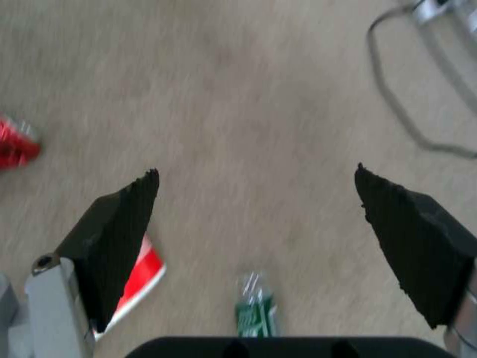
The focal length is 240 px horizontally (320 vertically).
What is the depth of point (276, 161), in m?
0.440
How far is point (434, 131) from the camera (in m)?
0.542
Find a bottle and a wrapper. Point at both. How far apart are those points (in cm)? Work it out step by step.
Bottle: pixel (256, 311), depth ≈ 30.8 cm
Wrapper: pixel (141, 275), depth ≈ 32.8 cm
Gap in the image plane ≈ 15.6 cm
Depth gap = 32.8 − 30.8 = 2.0 cm
Distance = √(gap in the image plane² + depth gap²) = √(15.6² + 2.0²) = 15.7 cm
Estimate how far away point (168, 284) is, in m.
0.351
